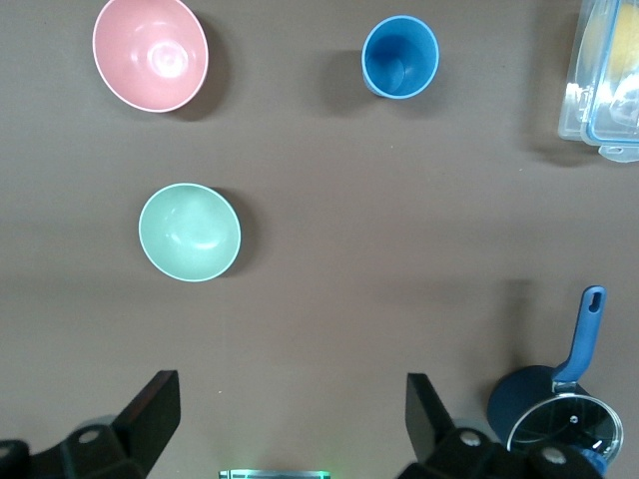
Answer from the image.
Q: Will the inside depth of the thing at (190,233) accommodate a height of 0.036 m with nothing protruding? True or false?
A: false
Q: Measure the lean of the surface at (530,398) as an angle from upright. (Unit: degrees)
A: 14 degrees
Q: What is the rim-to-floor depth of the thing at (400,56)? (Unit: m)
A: 0.082 m
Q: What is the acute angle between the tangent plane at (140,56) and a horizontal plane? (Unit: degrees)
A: 30 degrees
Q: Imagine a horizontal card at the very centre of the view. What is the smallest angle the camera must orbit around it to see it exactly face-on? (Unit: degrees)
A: 15 degrees
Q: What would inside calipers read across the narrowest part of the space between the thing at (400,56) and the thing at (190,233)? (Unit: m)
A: 0.213 m
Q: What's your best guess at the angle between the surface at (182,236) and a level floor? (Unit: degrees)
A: 4 degrees
